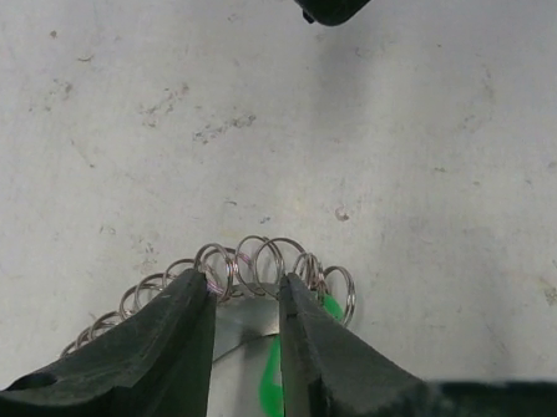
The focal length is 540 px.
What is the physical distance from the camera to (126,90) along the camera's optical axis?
0.26 metres

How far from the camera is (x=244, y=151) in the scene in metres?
0.24

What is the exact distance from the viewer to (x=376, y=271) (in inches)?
8.17

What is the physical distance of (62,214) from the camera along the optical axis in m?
0.23

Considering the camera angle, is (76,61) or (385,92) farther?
(76,61)

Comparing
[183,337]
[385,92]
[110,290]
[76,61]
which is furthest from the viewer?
[76,61]

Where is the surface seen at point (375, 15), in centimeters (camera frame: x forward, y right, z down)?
(26.8, 4.7, -9.5)

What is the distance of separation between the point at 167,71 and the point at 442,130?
132mm

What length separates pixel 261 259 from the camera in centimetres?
21.4

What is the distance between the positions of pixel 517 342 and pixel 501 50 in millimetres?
135

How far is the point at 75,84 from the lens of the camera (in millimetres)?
265

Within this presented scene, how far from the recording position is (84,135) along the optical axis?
0.820 ft

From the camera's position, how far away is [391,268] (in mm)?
208

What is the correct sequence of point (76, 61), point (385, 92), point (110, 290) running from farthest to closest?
point (76, 61)
point (385, 92)
point (110, 290)

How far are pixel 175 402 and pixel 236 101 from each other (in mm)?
182

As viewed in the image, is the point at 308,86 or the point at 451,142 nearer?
the point at 451,142

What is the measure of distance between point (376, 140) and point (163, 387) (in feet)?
0.57

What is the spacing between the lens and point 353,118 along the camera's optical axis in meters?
0.24

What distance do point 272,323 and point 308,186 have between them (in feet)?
0.20

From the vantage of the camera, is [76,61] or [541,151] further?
[76,61]

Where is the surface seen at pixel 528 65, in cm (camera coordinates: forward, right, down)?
(24.5, 11.2, -6.4)

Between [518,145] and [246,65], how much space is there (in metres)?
0.13

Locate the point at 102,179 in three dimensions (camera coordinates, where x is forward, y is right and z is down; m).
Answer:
(0.238, -0.078, -0.013)
